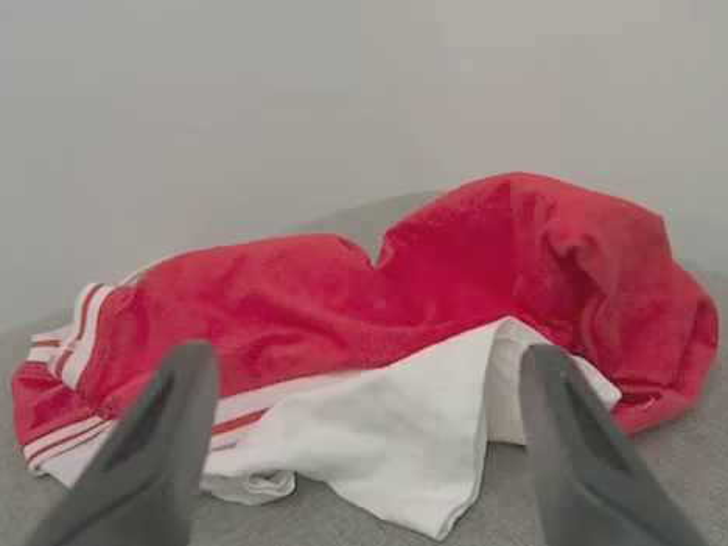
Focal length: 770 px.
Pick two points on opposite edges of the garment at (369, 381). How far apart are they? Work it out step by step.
Actual size ≈ 27.5 cm
Endpoints: (33, 465), (708, 297)
Size in pixels = √((708 - 33)² + (465 - 297)²) = 696 px
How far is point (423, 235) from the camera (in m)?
0.300
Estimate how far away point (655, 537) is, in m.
0.074
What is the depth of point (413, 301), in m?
0.302
